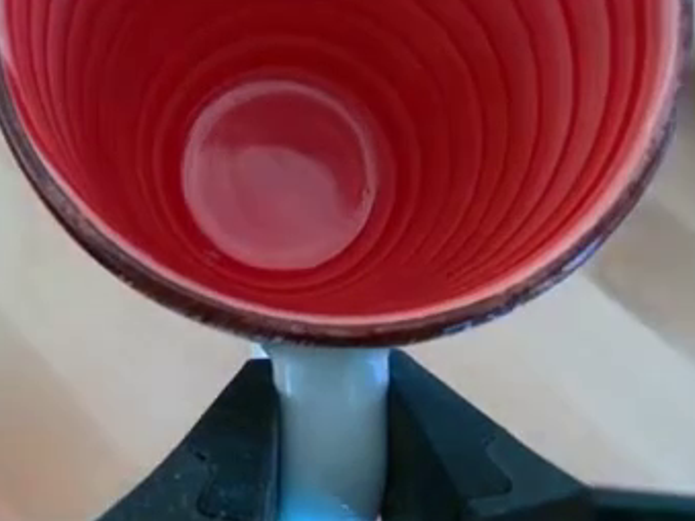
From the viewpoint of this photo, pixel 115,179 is 10.8cm away.
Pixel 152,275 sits 7.1cm from the camera.
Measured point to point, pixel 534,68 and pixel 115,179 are 6.9cm apart.
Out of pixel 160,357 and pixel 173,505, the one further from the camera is pixel 160,357.
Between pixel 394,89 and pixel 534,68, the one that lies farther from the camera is pixel 394,89.
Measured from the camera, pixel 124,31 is 10.7cm away.
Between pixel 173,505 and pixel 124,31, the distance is 8.0cm.
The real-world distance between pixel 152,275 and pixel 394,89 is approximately 7.8cm.
